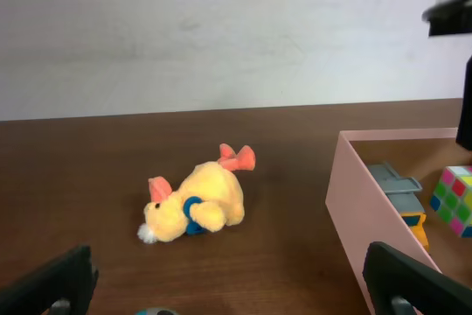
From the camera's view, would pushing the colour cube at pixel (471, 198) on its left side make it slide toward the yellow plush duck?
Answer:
no
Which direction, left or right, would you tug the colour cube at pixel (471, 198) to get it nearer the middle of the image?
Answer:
left
